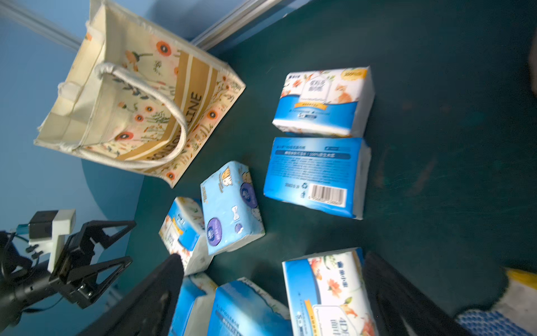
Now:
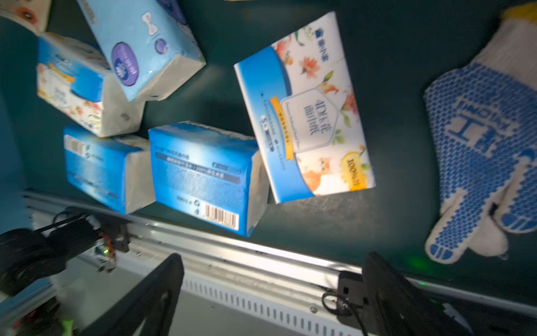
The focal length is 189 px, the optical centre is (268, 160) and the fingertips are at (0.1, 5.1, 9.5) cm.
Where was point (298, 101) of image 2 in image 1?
[325, 312]
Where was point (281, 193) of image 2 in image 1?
out of view
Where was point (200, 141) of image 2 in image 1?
[249, 314]
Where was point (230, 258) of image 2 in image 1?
out of view
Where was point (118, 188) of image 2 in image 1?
[180, 329]
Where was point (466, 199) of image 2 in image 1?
out of view
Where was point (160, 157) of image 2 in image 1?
[218, 316]
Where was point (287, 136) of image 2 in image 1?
out of view
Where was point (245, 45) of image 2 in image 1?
[294, 230]
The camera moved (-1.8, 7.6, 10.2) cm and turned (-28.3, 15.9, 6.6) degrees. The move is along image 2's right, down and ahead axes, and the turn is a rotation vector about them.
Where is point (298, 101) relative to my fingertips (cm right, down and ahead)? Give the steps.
Match in image 1: (325, 312)
Lens distortion: small, but non-square pixels can throw off triangulation
Depth ~ 15.6 cm
Right of the camera ~ 2.5 cm
Down from the camera ~ -4.5 cm
From the fingertips = (right, down, depth) - fingertips = (2.5, -4.5, 15.6) - (0.1, 5.1, 9.5) = (2.4, -9.6, 6.1) cm
Would closing now pinch that exact spot? no
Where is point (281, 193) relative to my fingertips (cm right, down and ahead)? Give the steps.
Match in image 1: out of view, so can't triangulate
Depth ~ 18.1 cm
Right of the camera ~ 1.3 cm
Down from the camera ~ 3.0 cm
From the fingertips = (right, down, depth) - fingertips = (1.3, 3.0, 18.1) - (0.1, 5.1, 9.5) = (1.2, -2.1, 8.6) cm
Would closing now pinch that exact spot? no
